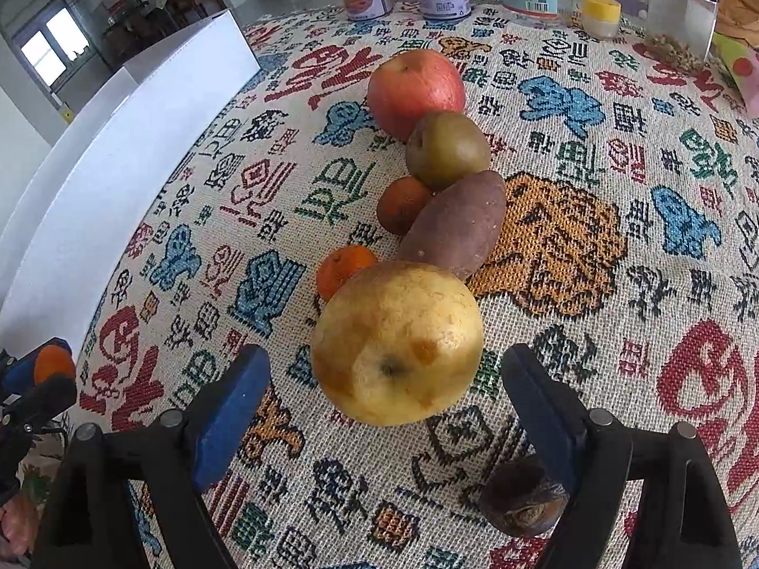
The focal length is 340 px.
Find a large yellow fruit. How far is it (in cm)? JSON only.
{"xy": [398, 341], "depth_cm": 10.1}
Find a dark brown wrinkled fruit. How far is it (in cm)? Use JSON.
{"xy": [522, 503], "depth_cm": 9.1}
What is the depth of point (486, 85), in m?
0.240
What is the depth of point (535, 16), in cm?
27.2
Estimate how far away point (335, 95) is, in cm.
28.3
